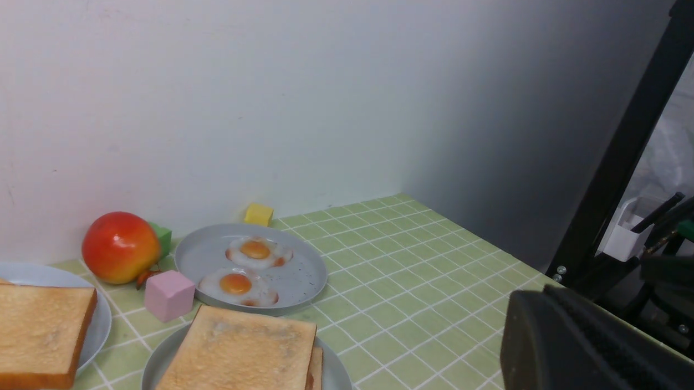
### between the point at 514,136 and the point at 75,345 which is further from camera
The point at 514,136.

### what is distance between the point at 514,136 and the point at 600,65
16.5 inches.

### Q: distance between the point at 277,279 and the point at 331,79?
12.2 inches.

